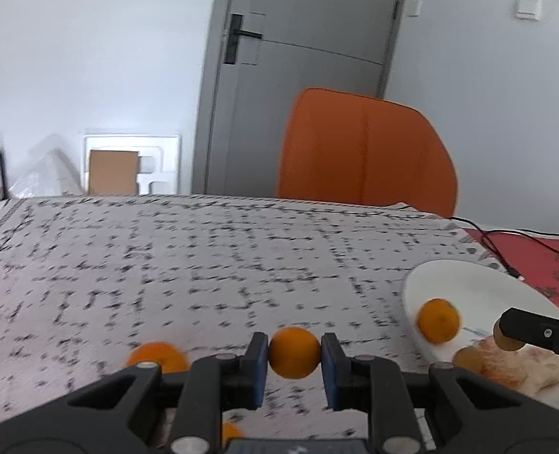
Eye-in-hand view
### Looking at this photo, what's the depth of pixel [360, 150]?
Somewhere near 0.808 m.

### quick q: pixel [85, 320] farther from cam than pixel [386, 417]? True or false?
true

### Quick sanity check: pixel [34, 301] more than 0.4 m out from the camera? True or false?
false

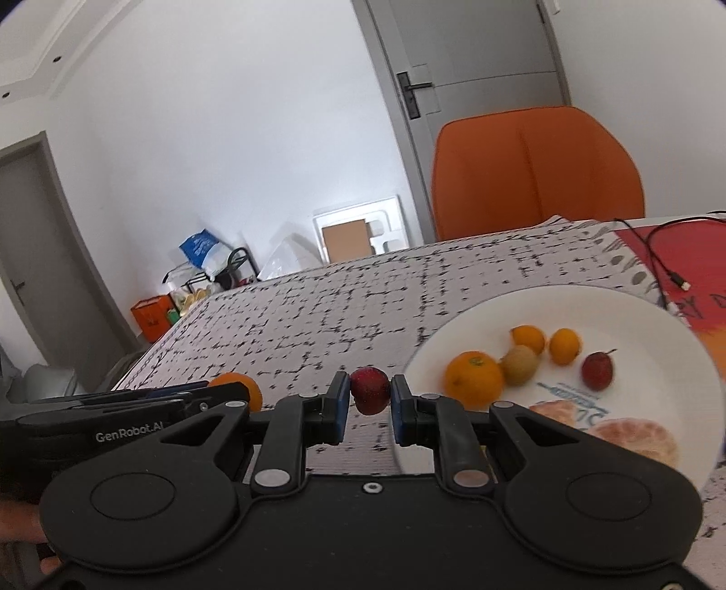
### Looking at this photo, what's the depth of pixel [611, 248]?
Somewhere near 0.311 m.

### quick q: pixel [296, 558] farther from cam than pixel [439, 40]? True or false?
false

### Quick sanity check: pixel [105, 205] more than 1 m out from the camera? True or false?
true

